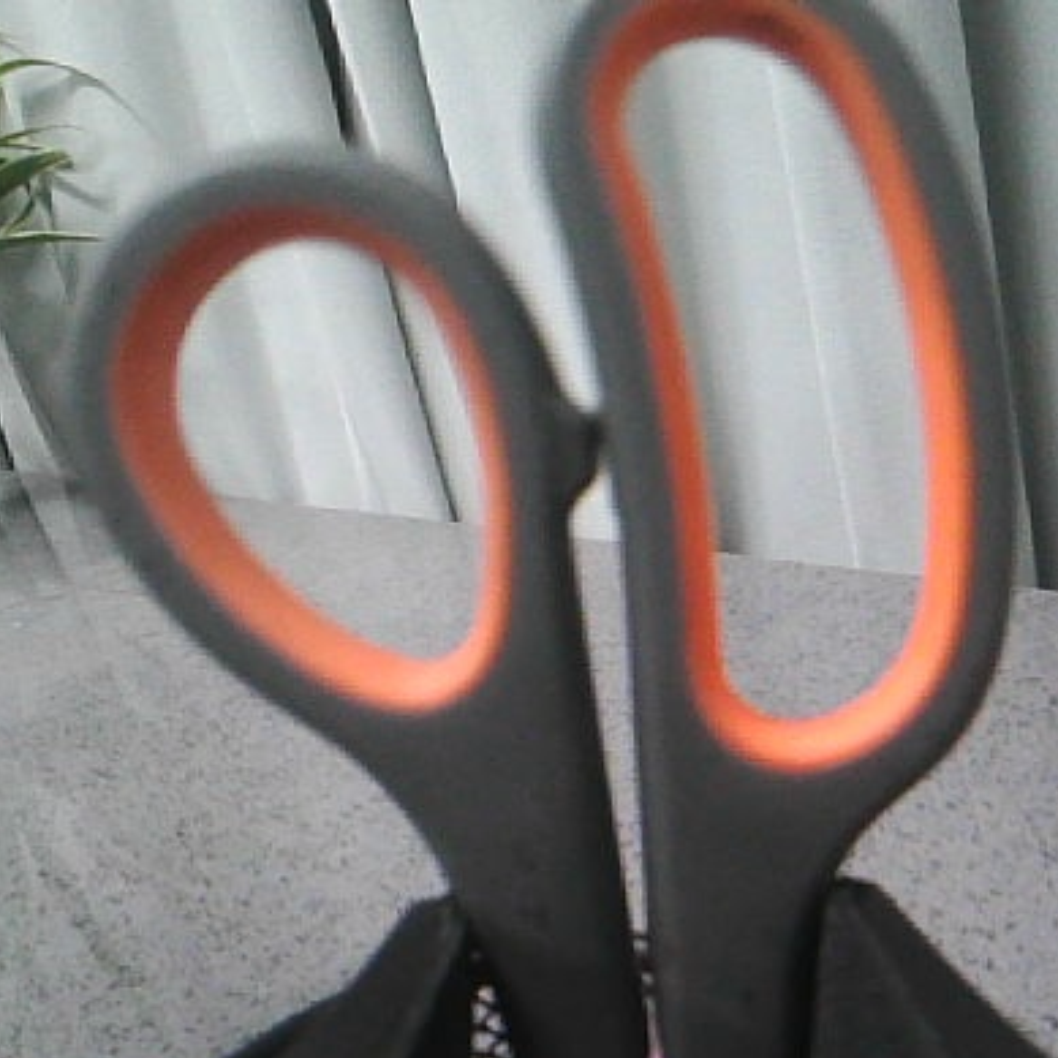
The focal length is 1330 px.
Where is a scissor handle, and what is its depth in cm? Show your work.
Location: (760, 800)
Opposite edges: (629, 590), (1010, 541)
Apparent size = sqrt((1010 - 629)**2 + (590 - 541)**2) = 384 px
True size ~ 2.9 cm
Depth = focal length * true size / apparent size = 1330 * 2.9 / 384 = 10.0 cm
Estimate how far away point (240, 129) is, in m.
0.70
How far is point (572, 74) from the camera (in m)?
0.09
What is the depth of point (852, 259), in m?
0.48
